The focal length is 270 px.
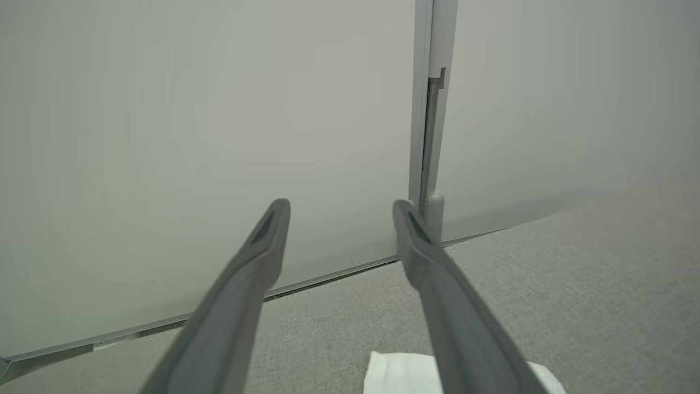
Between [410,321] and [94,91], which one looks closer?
[410,321]

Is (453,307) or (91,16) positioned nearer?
(453,307)

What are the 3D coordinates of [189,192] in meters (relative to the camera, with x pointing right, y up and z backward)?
(-0.273, -0.003, -0.453)

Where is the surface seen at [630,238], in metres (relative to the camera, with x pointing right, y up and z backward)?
(0.326, -0.056, -0.297)

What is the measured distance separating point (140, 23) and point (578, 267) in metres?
0.583

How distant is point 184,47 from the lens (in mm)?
348

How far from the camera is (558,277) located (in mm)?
263

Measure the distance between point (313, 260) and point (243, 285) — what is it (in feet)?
1.798

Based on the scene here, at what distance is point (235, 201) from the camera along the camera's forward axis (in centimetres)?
48.1

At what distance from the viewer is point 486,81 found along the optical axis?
47.2cm

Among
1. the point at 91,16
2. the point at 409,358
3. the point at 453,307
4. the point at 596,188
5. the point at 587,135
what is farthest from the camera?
the point at 596,188

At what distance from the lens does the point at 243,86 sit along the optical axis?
389mm

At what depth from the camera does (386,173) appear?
1.721 feet

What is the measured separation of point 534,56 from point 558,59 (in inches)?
2.32

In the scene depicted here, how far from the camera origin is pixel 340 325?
0.819 ft

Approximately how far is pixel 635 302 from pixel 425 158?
0.364m

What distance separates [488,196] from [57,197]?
0.821 meters

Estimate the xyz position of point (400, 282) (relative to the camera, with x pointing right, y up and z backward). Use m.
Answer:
(0.055, -0.098, -0.287)

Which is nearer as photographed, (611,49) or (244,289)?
(244,289)

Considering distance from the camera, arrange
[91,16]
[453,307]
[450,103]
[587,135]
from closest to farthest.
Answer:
[453,307] → [91,16] → [450,103] → [587,135]

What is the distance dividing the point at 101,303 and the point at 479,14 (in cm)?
88.8

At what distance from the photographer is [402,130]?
1.591 feet

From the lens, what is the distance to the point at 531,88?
0.498m
